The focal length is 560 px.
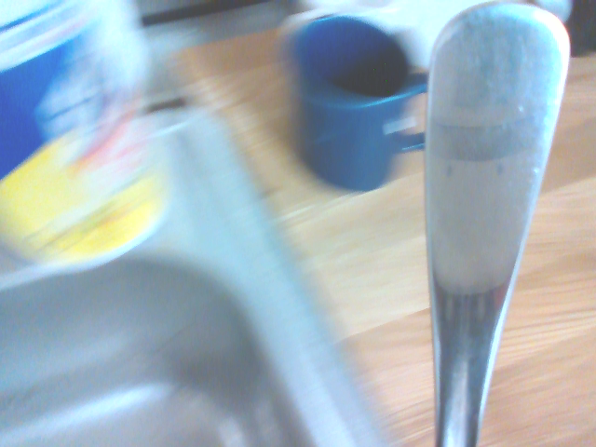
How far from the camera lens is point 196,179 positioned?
0.367 m

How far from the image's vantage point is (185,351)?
0.326m

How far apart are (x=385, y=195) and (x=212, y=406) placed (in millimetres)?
182

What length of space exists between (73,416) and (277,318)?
0.428 feet

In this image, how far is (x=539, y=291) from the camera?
0.365 m

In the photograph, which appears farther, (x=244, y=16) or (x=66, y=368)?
(x=244, y=16)

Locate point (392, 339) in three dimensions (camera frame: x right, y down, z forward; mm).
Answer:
(56, 73, 341)

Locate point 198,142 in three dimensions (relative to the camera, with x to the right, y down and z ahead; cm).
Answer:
(-6.7, -5.1, 37.9)

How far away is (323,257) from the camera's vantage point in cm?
36.8

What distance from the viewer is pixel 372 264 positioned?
1.206 ft

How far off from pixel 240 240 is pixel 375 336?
3.94 inches

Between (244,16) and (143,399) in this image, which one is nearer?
(143,399)

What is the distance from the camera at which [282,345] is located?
1.027 ft

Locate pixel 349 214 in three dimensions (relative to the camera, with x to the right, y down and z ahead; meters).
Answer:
(0.035, -0.002, 0.388)

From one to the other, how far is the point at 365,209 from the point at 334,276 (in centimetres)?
5.7

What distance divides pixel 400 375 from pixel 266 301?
89 millimetres

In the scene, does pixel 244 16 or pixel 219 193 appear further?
pixel 244 16

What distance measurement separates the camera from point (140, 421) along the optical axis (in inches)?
12.54

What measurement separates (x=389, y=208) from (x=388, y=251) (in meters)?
0.035

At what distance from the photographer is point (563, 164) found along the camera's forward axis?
0.423 meters

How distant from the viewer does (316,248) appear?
1.219 feet
